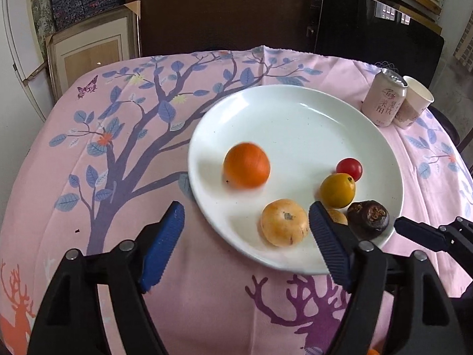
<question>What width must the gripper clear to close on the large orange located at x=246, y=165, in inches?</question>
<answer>Something like 1.7in.</answer>
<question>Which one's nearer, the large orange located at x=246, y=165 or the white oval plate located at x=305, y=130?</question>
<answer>The large orange.</answer>
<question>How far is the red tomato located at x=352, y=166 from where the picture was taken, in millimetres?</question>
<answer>I'd say 205mm.</answer>
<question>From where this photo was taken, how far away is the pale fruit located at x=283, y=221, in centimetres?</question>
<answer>The depth is 15.9cm.</answer>
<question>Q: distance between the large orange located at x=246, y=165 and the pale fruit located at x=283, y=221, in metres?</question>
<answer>Around 0.059m.</answer>
